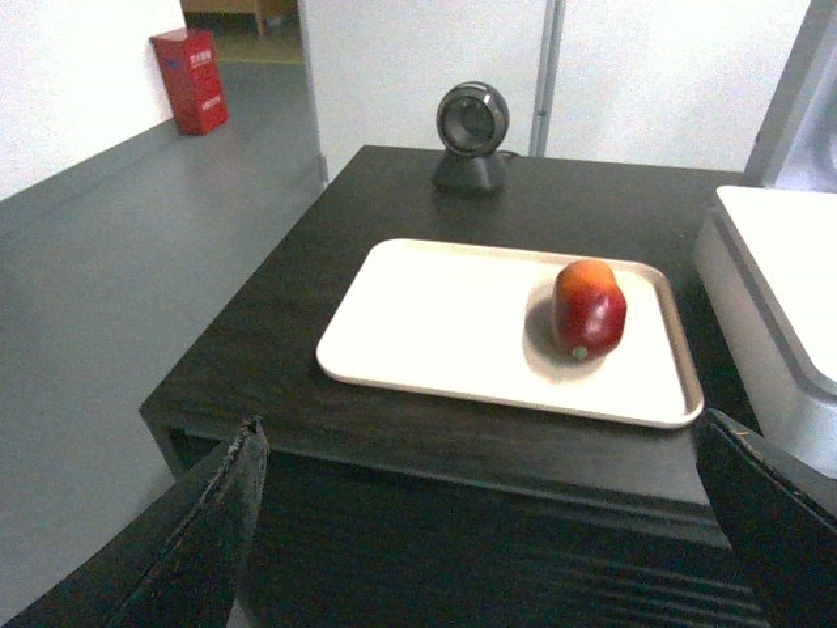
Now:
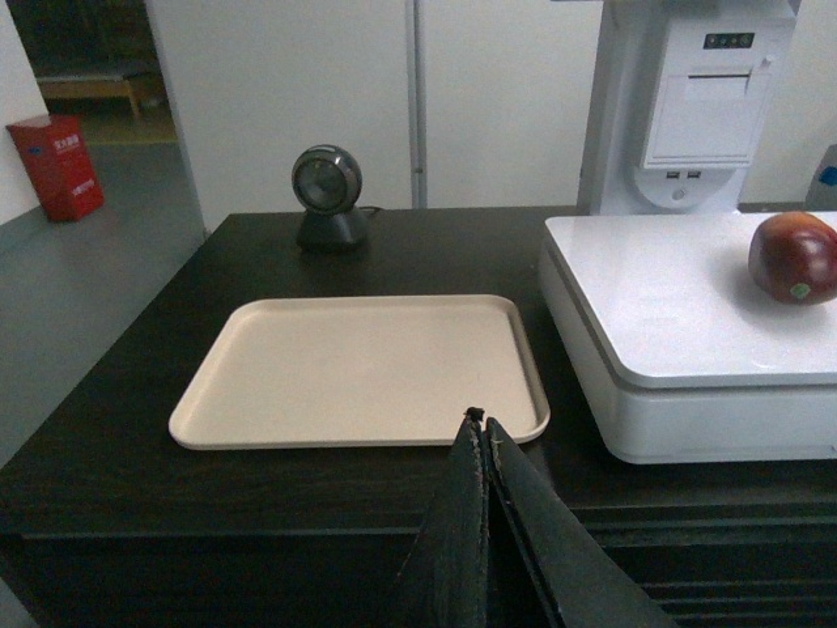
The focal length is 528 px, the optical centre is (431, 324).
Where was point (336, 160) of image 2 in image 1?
[485, 99]
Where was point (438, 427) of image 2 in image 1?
[581, 397]
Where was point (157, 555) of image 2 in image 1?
[300, 472]
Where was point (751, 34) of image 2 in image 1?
out of view
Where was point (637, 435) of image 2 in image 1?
[818, 442]
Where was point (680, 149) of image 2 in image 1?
out of view
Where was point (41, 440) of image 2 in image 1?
[201, 348]
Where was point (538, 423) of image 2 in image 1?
[688, 409]
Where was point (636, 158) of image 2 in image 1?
[835, 126]
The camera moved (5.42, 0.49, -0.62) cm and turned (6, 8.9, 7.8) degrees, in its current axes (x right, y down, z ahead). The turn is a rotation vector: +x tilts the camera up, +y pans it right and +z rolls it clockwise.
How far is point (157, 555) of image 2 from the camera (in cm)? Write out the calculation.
In image 1: (300, 472)
Lens distortion: small
Corrected for the turn = (300, 472) rotated by (-6, -8.9, -7.8) degrees = (230, 567)
Disparity in x = 230 - 157 = 73 px
Pixels from centre = 230 - 431 = -201 px
Depth = (focal length * move right - pixels from centre * move ahead) / disparity = (528 * 5.42 - (-201) * (-0.62)) / 73 = (2861.76 - 124.62) / 73 = 2737.14 / 73 = 37.5 cm
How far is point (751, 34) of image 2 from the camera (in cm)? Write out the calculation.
In image 1: out of view, so can't triangulate
Depth by eye ~ 50.9 cm
